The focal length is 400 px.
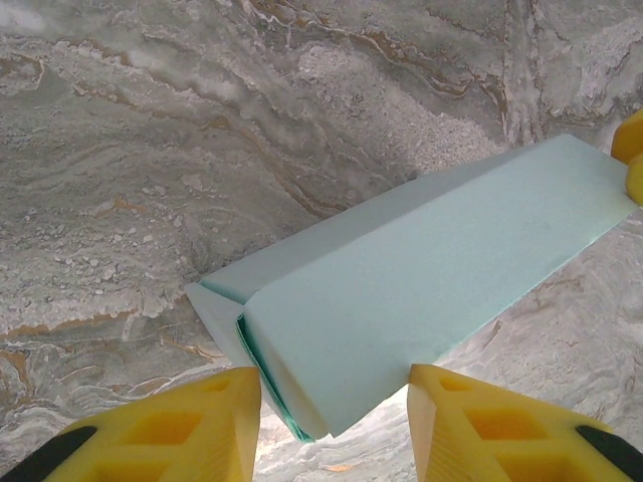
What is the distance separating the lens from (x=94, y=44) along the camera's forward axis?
180 millimetres

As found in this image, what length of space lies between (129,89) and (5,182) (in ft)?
0.217

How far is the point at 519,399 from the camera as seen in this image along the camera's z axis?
0.234ft

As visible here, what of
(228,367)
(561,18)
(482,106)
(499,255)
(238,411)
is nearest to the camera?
(238,411)

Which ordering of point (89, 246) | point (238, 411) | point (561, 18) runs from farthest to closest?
point (561, 18) > point (89, 246) > point (238, 411)

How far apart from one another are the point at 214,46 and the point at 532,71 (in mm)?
248

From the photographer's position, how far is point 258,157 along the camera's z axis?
0.211 m

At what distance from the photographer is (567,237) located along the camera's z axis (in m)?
0.130

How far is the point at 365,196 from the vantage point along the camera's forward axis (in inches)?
9.35

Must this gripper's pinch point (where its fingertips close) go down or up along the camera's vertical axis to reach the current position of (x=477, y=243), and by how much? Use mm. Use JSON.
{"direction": "up", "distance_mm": 34}

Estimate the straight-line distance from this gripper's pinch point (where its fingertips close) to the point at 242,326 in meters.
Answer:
0.031

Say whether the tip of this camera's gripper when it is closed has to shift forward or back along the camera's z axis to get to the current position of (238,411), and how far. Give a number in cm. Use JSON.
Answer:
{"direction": "back", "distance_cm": 1.7}

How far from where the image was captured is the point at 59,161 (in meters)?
0.172

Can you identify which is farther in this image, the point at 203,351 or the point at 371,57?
the point at 371,57

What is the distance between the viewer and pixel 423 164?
258 mm

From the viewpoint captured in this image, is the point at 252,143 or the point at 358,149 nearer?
the point at 252,143

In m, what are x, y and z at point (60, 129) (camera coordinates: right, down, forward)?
(-0.117, -0.050, 0.172)

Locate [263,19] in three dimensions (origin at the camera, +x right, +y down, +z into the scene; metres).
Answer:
(-0.035, -0.122, 0.215)

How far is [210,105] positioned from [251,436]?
16.6 centimetres

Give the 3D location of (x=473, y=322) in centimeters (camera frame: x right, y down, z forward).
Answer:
(4.3, 2.4, 11.4)

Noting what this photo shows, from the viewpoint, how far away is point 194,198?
196 millimetres

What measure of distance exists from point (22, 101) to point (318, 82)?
0.471 feet

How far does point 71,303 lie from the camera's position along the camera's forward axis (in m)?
0.171

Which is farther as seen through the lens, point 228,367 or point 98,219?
point 228,367

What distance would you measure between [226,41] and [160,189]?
86mm

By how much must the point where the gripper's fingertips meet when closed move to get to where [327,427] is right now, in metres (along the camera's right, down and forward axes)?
(-0.001, 0.009, 0.000)
